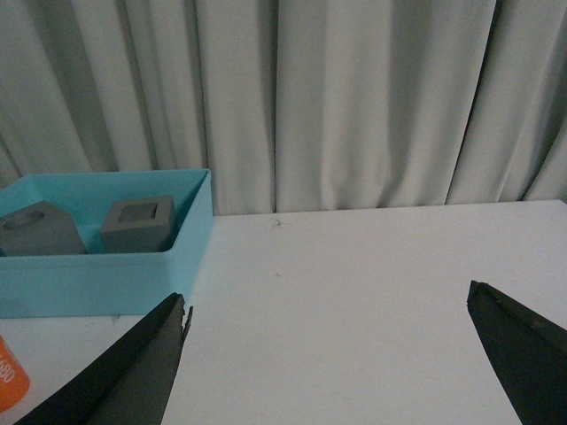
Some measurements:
<question>Straight-line distance, gripper fingertips to the square-recess cube at [138, 225]?
1) 17.1 inches
2) 11.5 inches</question>
<answer>1</answer>
<question>Is the target, the orange cylinder, left or right of where the fingers are?
1) left
2) right</question>
<answer>1</answer>
<question>Give the vertical distance between the gripper's pointing direction and the orange cylinder in the hand-mounted camera view.
1) 10.0 inches up
2) 10.0 inches down</question>
<answer>2</answer>
<question>If the gripper moves 3 inches in the direction it points, is it still short of the orange cylinder, or not?
1) Yes
2) No</question>
<answer>1</answer>
